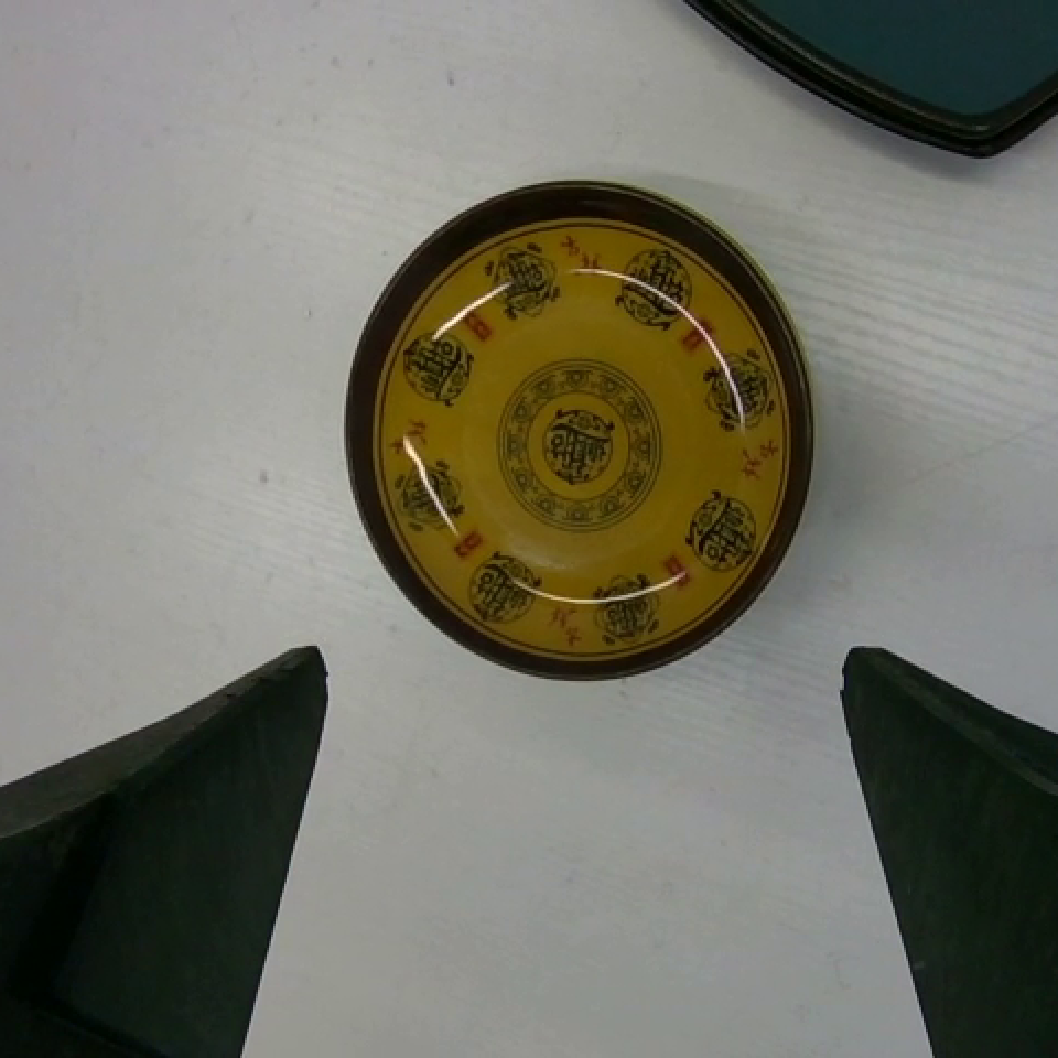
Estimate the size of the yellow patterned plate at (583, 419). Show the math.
Actual size ≈ 14.9 cm
Edge pixels: (580, 184), (580, 677)
Apparent size = 677 - 184 = 493 px
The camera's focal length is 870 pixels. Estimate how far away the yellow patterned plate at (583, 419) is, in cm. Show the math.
Depth = focal length * actual size / apparent size = 870 * 14.9 / 493 = 26.3 cm
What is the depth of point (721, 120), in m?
0.265
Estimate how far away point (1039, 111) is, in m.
0.219
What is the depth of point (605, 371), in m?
0.263
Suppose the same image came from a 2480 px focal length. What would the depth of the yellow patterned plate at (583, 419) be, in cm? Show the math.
Depth = focal length * actual size / apparent size = 2480 * 14.9 / 493 = 75.0 cm
